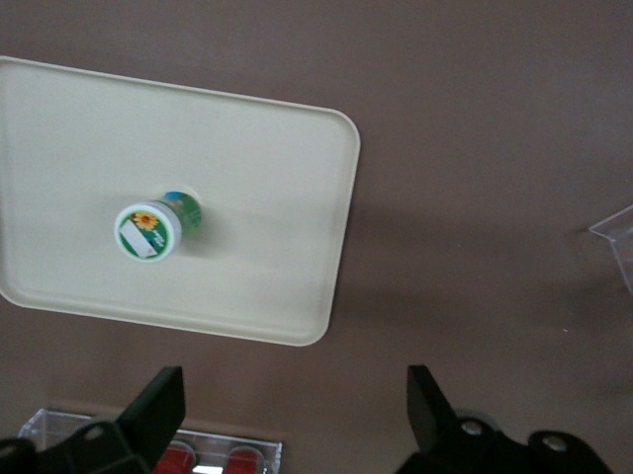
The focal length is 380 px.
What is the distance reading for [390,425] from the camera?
1.626 ft

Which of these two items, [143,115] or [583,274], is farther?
[583,274]

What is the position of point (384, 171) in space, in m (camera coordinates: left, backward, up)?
(-0.067, -0.404, 0.070)

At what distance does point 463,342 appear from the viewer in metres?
0.461

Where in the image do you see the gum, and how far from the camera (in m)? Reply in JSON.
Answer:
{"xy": [148, 230], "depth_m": 0.326}

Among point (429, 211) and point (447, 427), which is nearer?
point (447, 427)

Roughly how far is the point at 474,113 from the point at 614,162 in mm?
163

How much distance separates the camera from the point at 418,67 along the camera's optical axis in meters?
0.375

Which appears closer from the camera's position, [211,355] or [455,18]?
[455,18]

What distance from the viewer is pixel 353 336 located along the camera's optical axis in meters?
0.459

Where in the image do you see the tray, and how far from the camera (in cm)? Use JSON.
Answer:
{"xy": [267, 189], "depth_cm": 40.8}

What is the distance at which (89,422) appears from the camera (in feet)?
1.616

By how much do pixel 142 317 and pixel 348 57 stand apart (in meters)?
0.371

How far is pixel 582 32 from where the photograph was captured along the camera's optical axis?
0.366 metres

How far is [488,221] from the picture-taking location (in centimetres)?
41.9

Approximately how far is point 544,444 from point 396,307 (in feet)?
1.194

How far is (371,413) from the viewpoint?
491mm

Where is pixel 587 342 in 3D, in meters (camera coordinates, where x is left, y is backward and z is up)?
(-0.325, -0.461, -0.128)

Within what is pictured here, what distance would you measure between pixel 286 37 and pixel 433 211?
0.234 meters
